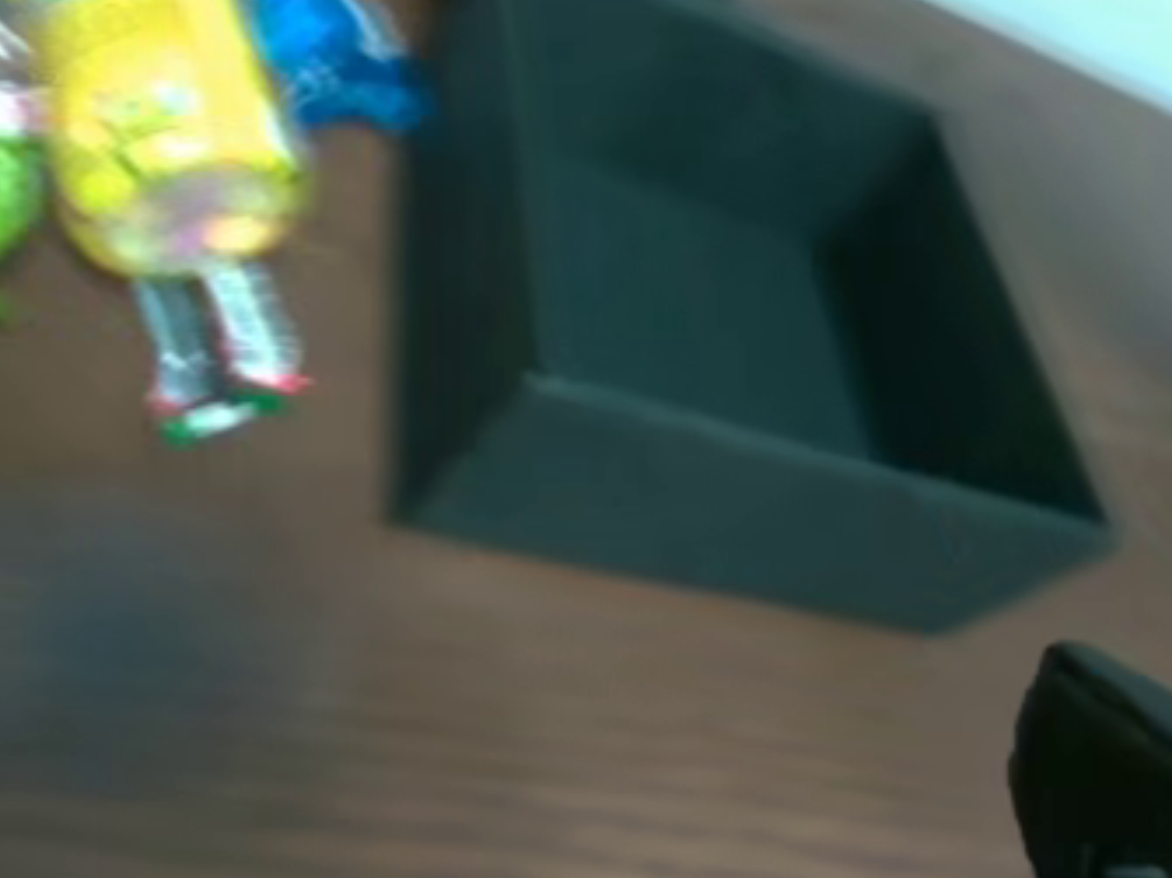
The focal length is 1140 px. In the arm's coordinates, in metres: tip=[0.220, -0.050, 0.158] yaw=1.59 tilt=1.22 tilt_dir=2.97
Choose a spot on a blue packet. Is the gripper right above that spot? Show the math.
Blue packet: at (330, 47)
Where the gripper would land: below the picture
Error right in the picture ≈ 0.013 m
Error up in the picture ≈ 0.255 m
Picture right, in the arm's axes = (cos(yaw), sin(yaw)) = (cos(1.59), sin(1.59)) = (-0.019, 1.000)
Picture up, in the arm's axes = (-sin(yaw), cos(yaw)) = (-1.000, -0.019)
Move = error right × picture right + error up × picture up = 0.013 × (-0.019, 1.000) + 0.255 × (-1.000, -0.019) = (-0.255, 0.008) m
New position = tip + move = (0.220, -0.050) + (-0.255, 0.008) = (-0.035, -0.042) m
Distance to move = √((-0.255)² + 0.008²) = 0.255 m
Lined up (within 0.02 m)? 0.255 ≥ 0.02, so no
